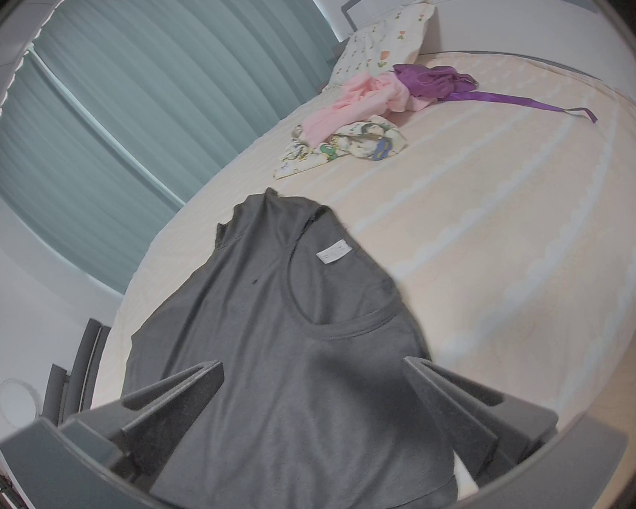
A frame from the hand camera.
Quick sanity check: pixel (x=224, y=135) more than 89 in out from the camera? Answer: No
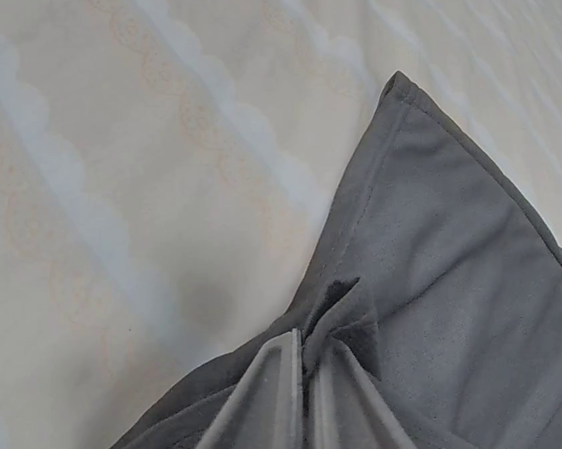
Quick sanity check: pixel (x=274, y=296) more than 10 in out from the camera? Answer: No
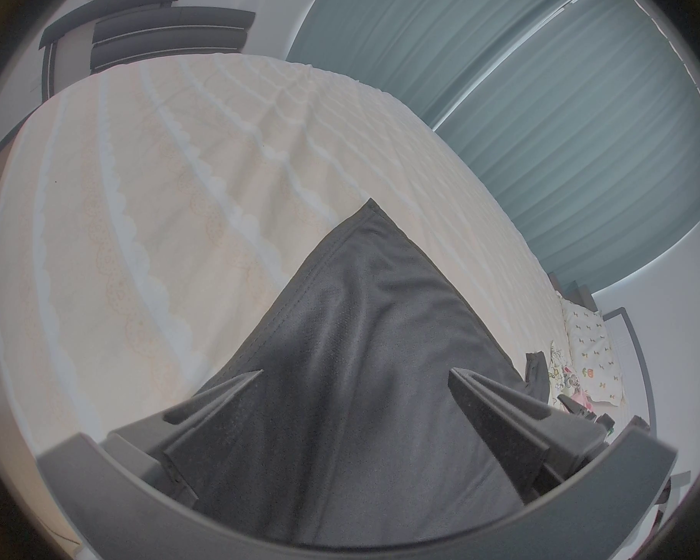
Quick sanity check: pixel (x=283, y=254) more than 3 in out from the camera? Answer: Yes
